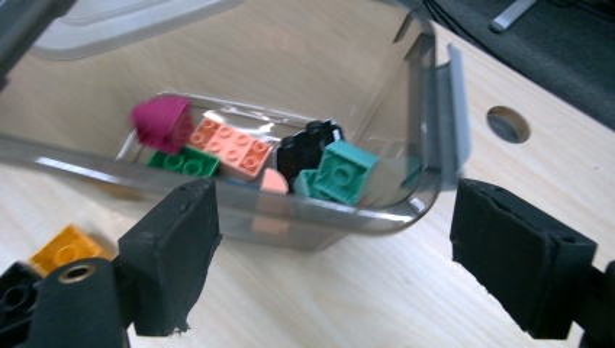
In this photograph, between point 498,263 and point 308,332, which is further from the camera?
point 308,332

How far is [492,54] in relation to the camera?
139.9 cm

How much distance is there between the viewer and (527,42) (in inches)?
57.65

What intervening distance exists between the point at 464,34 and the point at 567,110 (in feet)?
4.210

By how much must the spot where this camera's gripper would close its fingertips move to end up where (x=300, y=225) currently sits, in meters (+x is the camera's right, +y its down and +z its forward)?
(-0.011, 0.014, 0.016)

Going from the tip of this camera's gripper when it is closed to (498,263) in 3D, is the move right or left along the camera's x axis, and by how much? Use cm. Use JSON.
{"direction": "right", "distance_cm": 3.8}

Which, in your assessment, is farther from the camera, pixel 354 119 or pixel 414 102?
pixel 354 119

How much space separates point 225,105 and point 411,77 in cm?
18.1

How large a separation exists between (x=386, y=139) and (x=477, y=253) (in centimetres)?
12.8

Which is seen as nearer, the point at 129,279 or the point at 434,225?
the point at 129,279

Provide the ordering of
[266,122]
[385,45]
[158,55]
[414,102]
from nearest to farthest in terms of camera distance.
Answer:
[414,102] < [385,45] < [266,122] < [158,55]

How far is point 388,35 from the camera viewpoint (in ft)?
0.714

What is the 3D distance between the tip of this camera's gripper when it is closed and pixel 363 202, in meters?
0.094

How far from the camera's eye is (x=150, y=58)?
320 mm

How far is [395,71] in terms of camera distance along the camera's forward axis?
8.63 inches

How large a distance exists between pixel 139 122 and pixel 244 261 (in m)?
0.130

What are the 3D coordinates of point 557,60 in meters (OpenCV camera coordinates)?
(1.152, -0.522, 1.436)

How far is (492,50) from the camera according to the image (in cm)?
141.1

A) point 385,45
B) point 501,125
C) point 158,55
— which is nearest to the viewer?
point 385,45

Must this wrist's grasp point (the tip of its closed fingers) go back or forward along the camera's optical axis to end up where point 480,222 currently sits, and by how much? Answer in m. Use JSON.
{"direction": "back", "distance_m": 0.030}

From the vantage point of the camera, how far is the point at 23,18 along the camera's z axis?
17.8 centimetres

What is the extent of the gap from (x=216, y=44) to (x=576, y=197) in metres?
0.400

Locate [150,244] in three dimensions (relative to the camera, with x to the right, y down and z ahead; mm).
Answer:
(-31, 14, 61)

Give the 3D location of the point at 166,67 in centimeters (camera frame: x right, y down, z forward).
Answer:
(-14.2, -10.8, 31.7)

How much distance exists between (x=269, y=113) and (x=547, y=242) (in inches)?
10.41

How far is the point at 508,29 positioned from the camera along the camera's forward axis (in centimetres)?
149.1

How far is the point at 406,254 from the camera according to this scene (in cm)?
26.1
